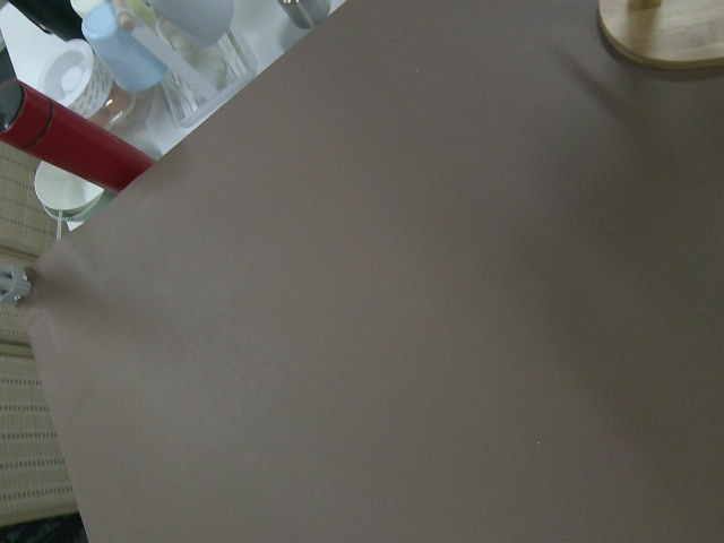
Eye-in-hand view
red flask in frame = Yes
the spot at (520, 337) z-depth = 40 cm
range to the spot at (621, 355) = 37 cm
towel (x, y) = Not in the image
